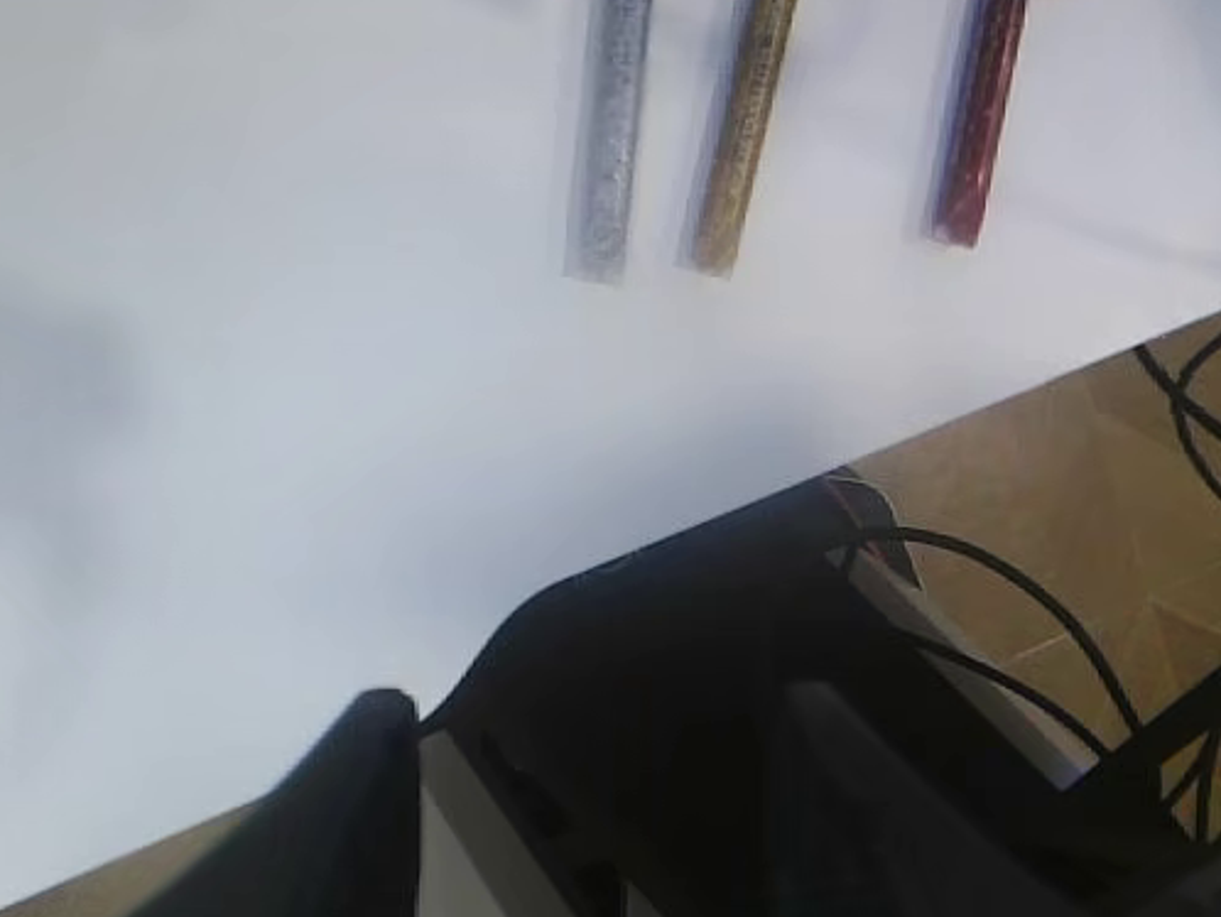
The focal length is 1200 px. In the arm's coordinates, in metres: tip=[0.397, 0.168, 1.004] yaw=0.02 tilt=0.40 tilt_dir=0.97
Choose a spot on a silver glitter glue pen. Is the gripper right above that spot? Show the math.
Silver glitter glue pen: at (599, 197)
Spot straight below the gripper: (393, 524)
Gap right in the image ≈ 0.059 m
Gap up in the image ≈ 0.097 m
Image right, in the arm's axes = (cos(yaw), sin(yaw)) = (cos(0.02), sin(0.02)) = (1.000, 0.020)
Image up, in the arm's axes = (-sin(yaw), cos(yaw)) = (-0.020, 1.000)
Move = gap right * image right + gap up * image up = 0.059 * (1.000, 0.020) + 0.097 * (-0.020, 1.000) = (0.057, 0.098) m
Target = tip + move = (0.397, 0.168) + (0.057, 0.098) = (0.454, 0.266) m
Distance to move = sqrt(0.057^2 + 0.098^2) = 0.113 m
Lined up (within 0.02 m)? 0.113 >= 0.02, so no
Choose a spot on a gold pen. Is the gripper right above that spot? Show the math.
Gold pen: at (761, 50)
Spot straight below the gripper: (393, 524)
Gap right in the image ≈ 0.108 m
Gap up in the image ≈ 0.142 m
Image right, in the arm's axes = (cos(yaw), sin(yaw)) = (cos(0.02), sin(0.02)) = (1.000, 0.020)
Image up, in the arm's axes = (-sin(yaw), cos(yaw)) = (-0.020, 1.000)
Move = gap right * image right + gap up * image up = 0.108 * (1.000, 0.020) + 0.142 * (-0.020, 1.000) = (0.105, 0.144) m
Target = tip + move = (0.397, 0.168) + (0.105, 0.144) = (0.502, 0.312) m
Distance to move = sqrt(0.105^2 + 0.144^2) = 0.178 m
Lined up (within 0.02 m)? 0.178 >= 0.02, so no
